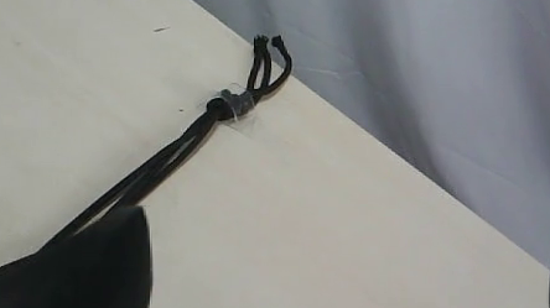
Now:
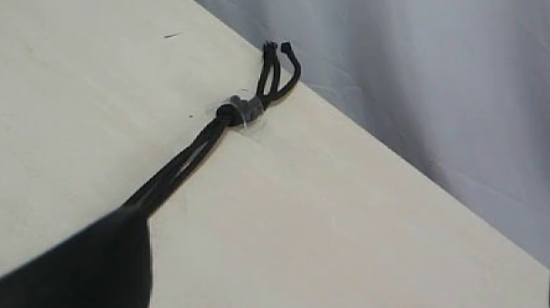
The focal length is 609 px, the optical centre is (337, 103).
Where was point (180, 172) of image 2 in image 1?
[166, 165]
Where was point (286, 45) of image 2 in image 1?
[277, 39]
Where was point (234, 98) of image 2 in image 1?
[225, 92]
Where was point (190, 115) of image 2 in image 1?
[180, 109]
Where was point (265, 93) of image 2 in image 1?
[256, 87]
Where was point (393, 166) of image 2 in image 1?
[385, 159]
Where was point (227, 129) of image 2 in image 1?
[217, 123]
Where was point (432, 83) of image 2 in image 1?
[427, 76]
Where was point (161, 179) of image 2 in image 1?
[149, 174]
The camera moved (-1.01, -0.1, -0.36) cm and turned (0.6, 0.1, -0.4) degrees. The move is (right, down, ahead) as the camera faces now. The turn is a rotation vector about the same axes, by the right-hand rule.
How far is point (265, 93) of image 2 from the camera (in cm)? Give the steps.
Match in image 1: (256, 87)
Lens distortion: small
Without the rotation = (256, 87) rotated by (-0.6, -0.1, 0.4) degrees = (255, 93)
Parallax in x = 255 - 265 = -10 px
Pixels from centre = 255 - 337 = -82 px
Depth = (focal length × move right - pixels from centre × move ahead) / parallax = (609 × (-1.01) - (-82) × (-0.36)) / (-10) = (-615.09 - 29.52) / (-10) = -644.61 / (-10) = 64.5 cm
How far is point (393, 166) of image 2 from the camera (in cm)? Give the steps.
Match in image 1: (385, 159)
Lens distortion: small
Without the rotation = (385, 159) rotated by (-0.6, -0.1, 0.4) degrees = (384, 166)
Parallax in x = 384 - 393 = -9 px, too small to triangulate
Estimated depth ≈ 65.7 cm
